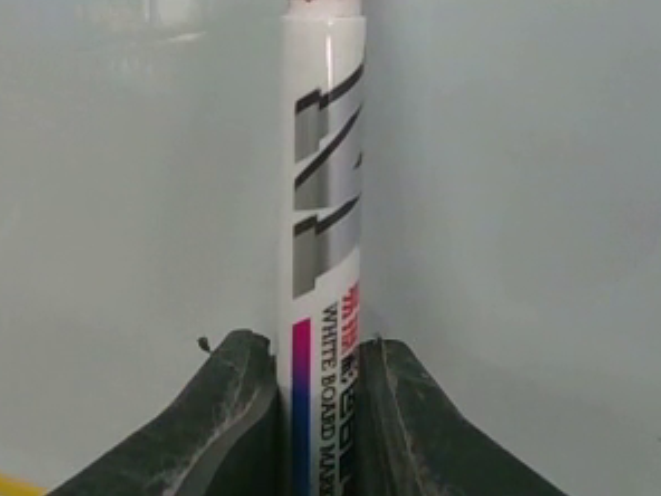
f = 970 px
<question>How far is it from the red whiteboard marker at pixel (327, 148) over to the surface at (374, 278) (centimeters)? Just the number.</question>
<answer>3.8</answer>
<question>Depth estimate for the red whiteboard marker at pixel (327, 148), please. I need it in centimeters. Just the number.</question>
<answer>11.6</answer>
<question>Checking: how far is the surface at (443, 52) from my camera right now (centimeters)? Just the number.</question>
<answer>12.4</answer>
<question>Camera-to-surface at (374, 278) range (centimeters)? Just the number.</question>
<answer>14.9</answer>
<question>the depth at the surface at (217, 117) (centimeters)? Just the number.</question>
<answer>14.0</answer>
